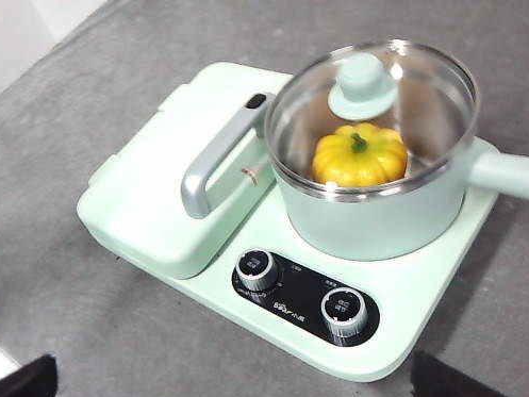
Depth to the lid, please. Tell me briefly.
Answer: The depth is 34 cm.
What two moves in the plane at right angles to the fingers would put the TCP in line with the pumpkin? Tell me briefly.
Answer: 11 cm to the right and 0 cm up, roughly.
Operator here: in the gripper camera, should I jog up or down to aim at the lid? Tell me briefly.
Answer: In the picture, up.
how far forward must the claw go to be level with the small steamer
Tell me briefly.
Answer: Looks like 23 cm.
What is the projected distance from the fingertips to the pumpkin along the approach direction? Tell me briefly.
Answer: Approximately 30 cm.
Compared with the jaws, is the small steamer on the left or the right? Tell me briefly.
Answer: Confirmed: right.
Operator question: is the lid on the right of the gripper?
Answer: yep
